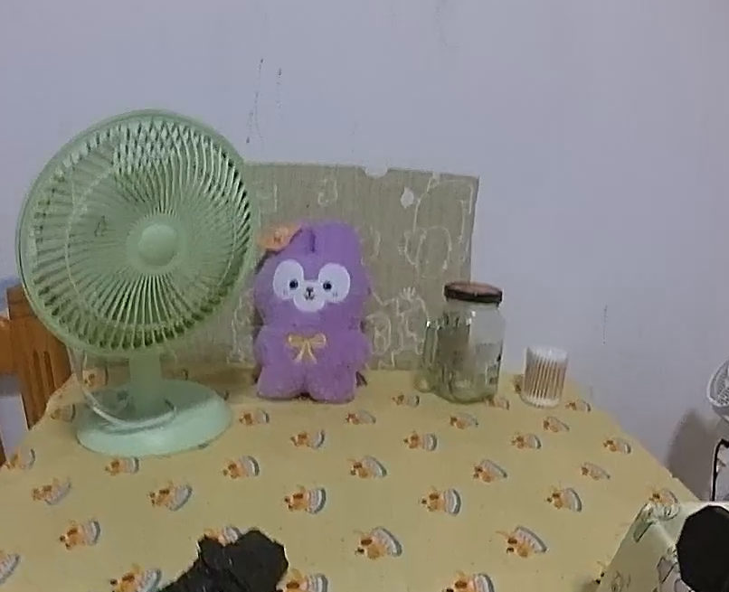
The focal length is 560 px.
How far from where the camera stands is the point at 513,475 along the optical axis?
0.497 metres

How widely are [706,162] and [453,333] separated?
1.790ft

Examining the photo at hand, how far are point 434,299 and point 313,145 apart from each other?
26.2 cm

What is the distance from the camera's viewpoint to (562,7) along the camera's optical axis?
699mm

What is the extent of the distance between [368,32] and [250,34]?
0.484ft

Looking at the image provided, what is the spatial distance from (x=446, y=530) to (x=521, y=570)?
0.237 ft

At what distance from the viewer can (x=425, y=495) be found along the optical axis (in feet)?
1.494

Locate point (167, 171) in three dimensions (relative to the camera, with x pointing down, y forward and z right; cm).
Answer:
(-11.0, 43.5, -15.7)

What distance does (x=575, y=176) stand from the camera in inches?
29.70

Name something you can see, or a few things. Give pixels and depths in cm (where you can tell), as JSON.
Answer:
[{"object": "purple plush", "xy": [308, 314], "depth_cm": 63.9}, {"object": "glass jar", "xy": [468, 341]}, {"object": "cotton-swab tub", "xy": [544, 377], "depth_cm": 68.1}, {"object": "green fan", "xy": [137, 277], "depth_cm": 42.3}]

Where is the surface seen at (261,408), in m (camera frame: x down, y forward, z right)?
(0.128, 0.623, -0.118)

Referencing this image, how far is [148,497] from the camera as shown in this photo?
42.4 cm

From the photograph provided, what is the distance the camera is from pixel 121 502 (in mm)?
412

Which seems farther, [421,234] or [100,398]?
[421,234]

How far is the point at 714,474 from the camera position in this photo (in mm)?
721

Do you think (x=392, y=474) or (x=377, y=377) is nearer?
(x=392, y=474)

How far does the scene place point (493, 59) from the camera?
0.706 meters

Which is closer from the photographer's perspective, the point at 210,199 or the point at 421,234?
the point at 210,199
